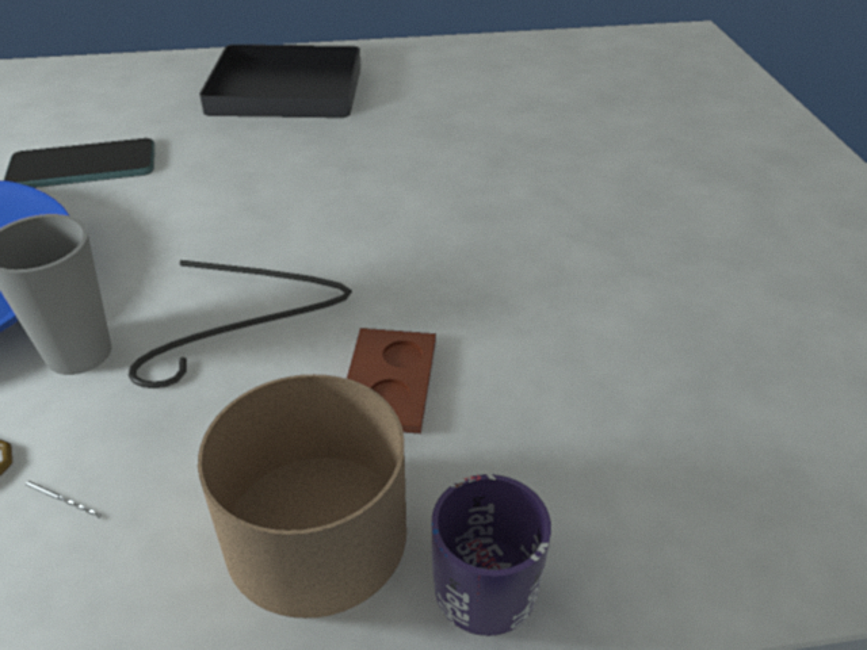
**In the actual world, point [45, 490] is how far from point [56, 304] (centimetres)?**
About 12.4 cm.

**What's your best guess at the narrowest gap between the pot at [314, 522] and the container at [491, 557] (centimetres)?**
About 2.1 cm.

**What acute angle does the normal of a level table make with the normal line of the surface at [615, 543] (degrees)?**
About 0 deg.

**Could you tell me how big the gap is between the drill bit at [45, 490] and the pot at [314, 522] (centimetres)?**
About 7.9 cm.

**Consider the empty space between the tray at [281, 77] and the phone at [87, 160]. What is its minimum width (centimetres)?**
About 7.8 cm.

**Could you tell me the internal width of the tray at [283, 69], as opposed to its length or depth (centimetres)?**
About 14.1 cm.

